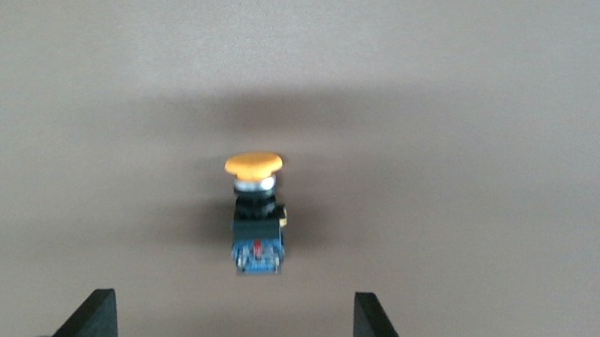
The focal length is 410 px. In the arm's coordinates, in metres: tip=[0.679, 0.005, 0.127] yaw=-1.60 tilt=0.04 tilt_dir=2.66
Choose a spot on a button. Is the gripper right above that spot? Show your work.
Button: at (256, 205)
Spot straight below the gripper: (251, 218)
Gap right in the image ≈ 0.003 m
Gap up in the image ≈ 0.007 m
Image right, in the arm's axes = (cos(yaw), sin(yaw)) = (cos(-1.60), sin(-1.60)) = (-0.029, -1.000)
Image up, in the arm's axes = (-sin(yaw), cos(yaw)) = (1.000, -0.029)
Move = gap right × image right + gap up × image up = 0.003 × (-0.029, -1.000) + 0.007 × (1.000, -0.029) = (0.007, -0.003) m
New position = tip + move = (0.679, 0.005) + (0.007, -0.003) = (0.686, 0.002) m
Distance to move = √(0.007² + (-0.003)²) = 0.008 m
Lined up (within 0.02 m)? 0.008 < 0.02, so yes
